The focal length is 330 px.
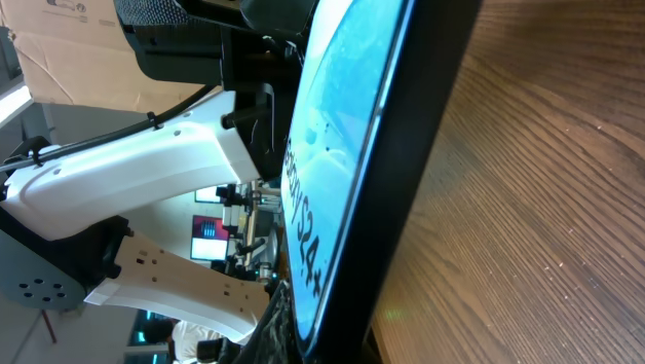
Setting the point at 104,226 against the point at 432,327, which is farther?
the point at 432,327

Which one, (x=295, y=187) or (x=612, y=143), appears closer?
(x=295, y=187)

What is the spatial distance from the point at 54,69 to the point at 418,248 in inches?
35.01

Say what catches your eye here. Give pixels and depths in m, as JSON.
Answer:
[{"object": "blue screen", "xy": [346, 140], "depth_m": 0.050}]

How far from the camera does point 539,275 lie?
0.230m

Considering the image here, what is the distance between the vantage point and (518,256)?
0.813ft

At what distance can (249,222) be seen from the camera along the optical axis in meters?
3.159

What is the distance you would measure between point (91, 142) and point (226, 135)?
118mm

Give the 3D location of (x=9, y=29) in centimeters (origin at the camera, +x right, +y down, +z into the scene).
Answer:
(-67.5, -32.9, 70.6)

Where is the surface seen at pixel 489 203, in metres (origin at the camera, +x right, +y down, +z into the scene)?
(0.140, 0.018, 0.280)

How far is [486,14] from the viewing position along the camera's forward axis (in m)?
0.303

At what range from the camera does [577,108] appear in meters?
0.214

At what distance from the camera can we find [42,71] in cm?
75.6

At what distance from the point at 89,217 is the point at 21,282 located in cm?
8.6

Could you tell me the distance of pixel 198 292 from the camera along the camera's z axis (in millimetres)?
362

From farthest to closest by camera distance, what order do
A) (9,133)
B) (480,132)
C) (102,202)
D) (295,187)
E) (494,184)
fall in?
(9,133) > (480,132) > (494,184) > (102,202) > (295,187)

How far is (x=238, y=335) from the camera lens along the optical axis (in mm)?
396

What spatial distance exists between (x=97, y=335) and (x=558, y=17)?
4762mm
